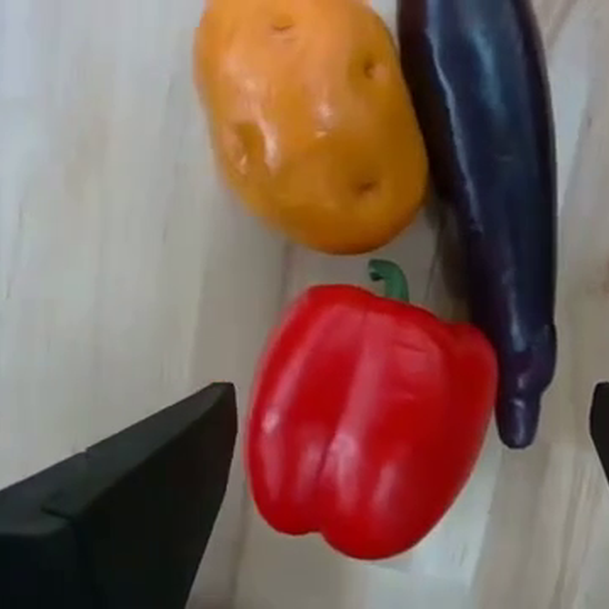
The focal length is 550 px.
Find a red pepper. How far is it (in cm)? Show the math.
Pixel: (366, 416)
Edge pixels: (323, 538), (407, 304)
Apparent size = sqrt((407 - 323)^2 + (538 - 304)^2) = 249 px
Actual size ≈ 6.7 cm
Distance = focal length * actual size / apparent size = 550 * 6.7 / 249 = 14.8 cm
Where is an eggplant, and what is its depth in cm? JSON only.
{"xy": [484, 188], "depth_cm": 17.0}
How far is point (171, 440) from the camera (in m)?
0.079
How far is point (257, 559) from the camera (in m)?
0.234
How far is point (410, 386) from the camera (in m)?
0.141
